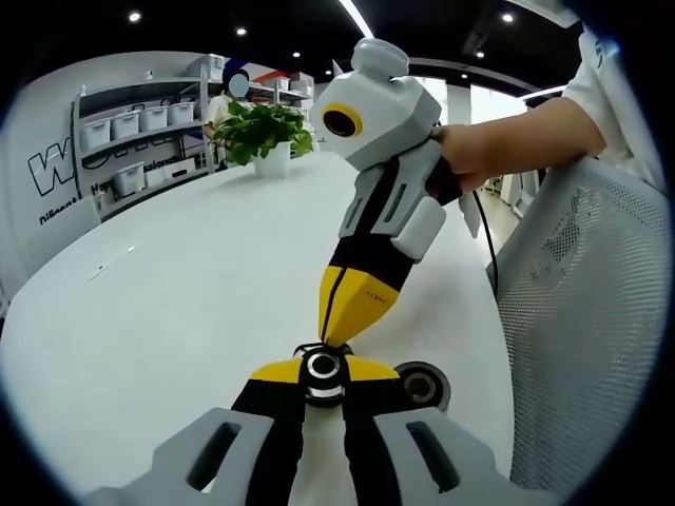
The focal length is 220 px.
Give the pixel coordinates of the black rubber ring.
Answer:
(314,346)

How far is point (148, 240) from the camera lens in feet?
1.115

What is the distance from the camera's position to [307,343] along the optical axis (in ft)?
0.521

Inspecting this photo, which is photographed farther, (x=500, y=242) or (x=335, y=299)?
(x=500, y=242)

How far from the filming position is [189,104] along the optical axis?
149.7cm

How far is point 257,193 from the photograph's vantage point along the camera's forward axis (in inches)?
21.64

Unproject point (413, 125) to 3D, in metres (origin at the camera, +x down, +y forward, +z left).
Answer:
(-0.074, 0.105, -0.046)

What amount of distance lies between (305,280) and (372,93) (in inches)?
7.03

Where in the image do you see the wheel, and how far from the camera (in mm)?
(322, 369), 122 mm

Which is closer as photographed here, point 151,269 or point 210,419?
point 210,419

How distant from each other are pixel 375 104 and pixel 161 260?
0.343 metres

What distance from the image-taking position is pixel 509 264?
0.200 meters

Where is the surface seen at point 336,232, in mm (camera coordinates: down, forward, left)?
(-36, 323, -6)

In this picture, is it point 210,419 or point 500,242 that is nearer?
point 210,419

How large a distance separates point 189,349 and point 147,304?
106mm

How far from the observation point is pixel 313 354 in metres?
0.127

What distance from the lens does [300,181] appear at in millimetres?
634

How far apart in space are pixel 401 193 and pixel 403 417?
0.362 feet

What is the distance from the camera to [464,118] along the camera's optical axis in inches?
152.37
